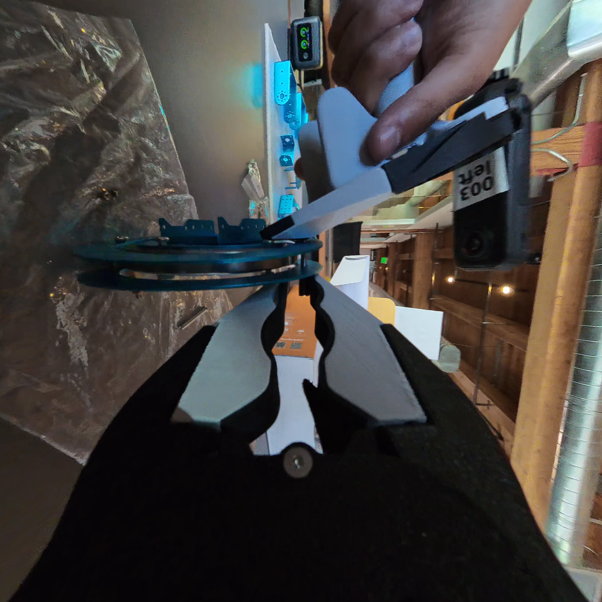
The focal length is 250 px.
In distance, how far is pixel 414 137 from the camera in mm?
128

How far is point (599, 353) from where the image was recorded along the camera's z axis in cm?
195.6

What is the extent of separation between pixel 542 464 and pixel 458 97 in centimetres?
381.7

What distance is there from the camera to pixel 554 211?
7.935 ft

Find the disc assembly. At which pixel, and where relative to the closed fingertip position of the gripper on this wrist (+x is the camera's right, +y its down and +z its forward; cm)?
[195,257], offset (-3.5, 0.1, -6.7)

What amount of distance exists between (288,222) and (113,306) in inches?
4.41

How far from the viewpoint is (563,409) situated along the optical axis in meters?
2.206

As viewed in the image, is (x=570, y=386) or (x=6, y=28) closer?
(x=6, y=28)

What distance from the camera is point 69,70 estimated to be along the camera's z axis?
11.9cm

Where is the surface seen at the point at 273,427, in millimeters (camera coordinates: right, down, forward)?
(-48, 217, 434)

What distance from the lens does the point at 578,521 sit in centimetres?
216.1

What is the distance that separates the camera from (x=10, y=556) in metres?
0.104

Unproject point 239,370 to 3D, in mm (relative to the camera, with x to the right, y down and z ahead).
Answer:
(-19, 21, 76)

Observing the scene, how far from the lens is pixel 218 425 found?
62 mm

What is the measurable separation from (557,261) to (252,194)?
3.196m

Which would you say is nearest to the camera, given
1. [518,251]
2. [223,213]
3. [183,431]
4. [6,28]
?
[183,431]

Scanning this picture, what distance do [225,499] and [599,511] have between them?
397.6 cm

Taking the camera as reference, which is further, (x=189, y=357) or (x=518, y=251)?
(x=518, y=251)
